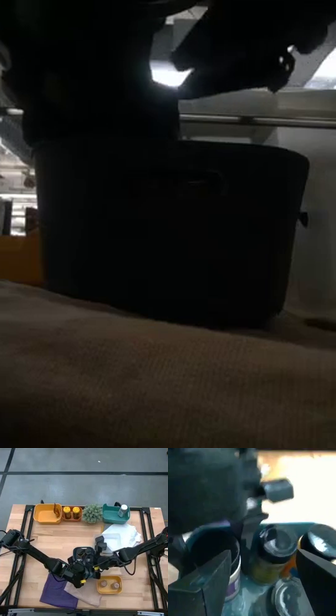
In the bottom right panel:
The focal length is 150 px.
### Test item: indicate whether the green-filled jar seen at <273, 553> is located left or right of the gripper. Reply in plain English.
Compared with the jaws, the green-filled jar seen at <273, 553> is off to the right.

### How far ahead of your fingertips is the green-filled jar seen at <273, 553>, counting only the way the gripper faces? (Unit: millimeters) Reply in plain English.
Measured along the approach axis, the fingertips are short of the green-filled jar seen at <273, 553> by 45 millimeters.

